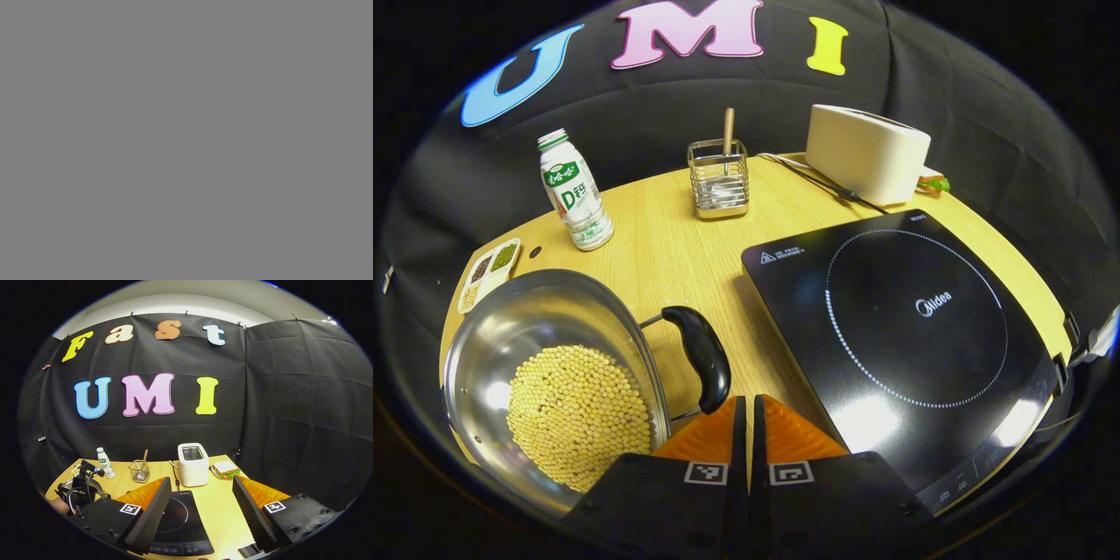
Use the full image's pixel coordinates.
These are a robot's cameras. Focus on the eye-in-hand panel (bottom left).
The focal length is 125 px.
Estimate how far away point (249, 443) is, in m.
1.04
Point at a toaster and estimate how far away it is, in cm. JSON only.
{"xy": [193, 464], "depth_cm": 48.0}
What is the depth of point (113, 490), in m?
0.42
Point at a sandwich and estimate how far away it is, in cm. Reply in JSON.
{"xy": [225, 468], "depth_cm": 58.9}
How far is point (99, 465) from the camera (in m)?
0.60
